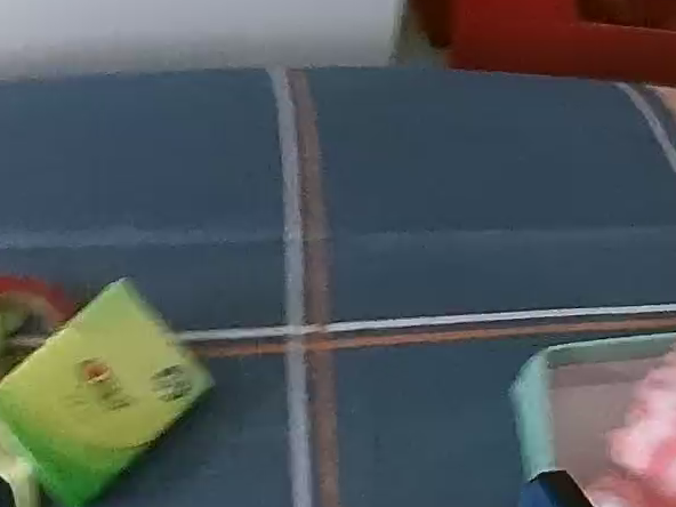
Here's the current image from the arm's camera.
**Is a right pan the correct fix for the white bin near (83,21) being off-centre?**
no

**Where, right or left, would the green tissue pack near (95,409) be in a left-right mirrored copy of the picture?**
right

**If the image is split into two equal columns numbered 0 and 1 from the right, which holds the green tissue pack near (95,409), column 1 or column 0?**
column 1

